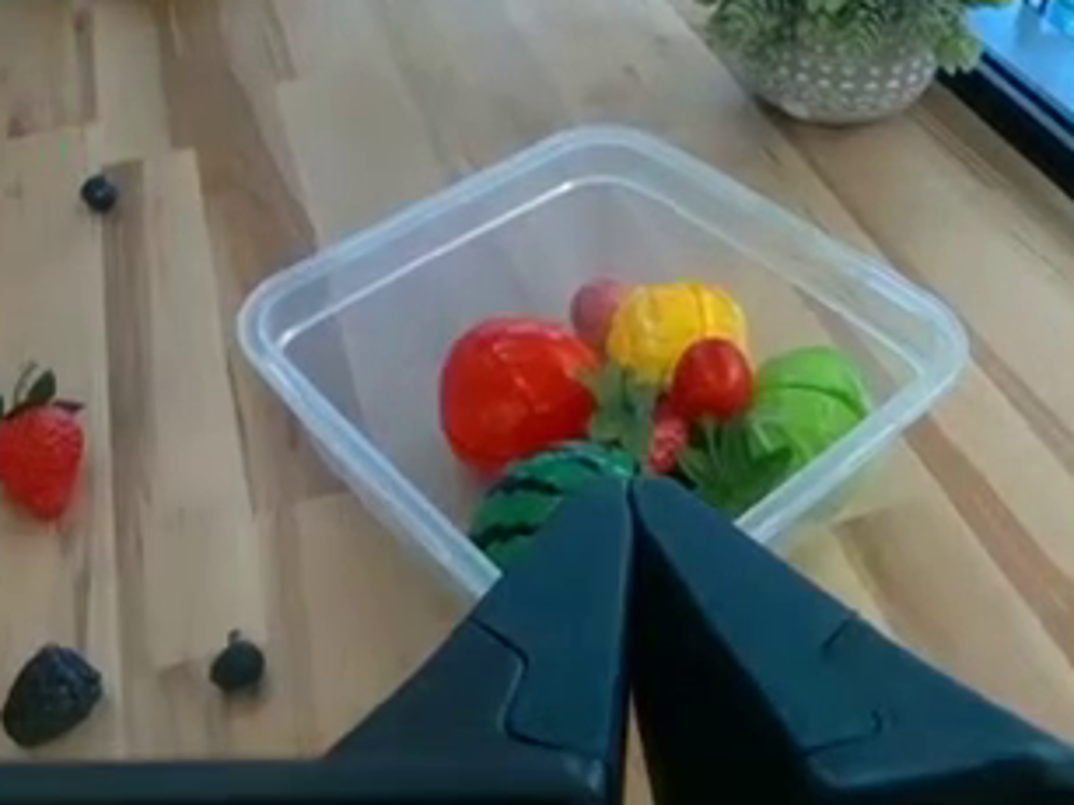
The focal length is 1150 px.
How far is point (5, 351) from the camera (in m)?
0.44
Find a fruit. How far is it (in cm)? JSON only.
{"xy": [36, 442], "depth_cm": 37.2}
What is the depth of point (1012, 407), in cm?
40.6
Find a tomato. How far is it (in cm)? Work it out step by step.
Position in the image: (519, 362)
Edges: (442, 397), (592, 397)
Size in pixels = 592 − 442 = 150 px
Physical size ≈ 4.8 cm
Distance from the camera = focal length × physical size / size in pixels = 1150 × 4.8 / 150 = 36.8 cm
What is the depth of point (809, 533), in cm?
36.8
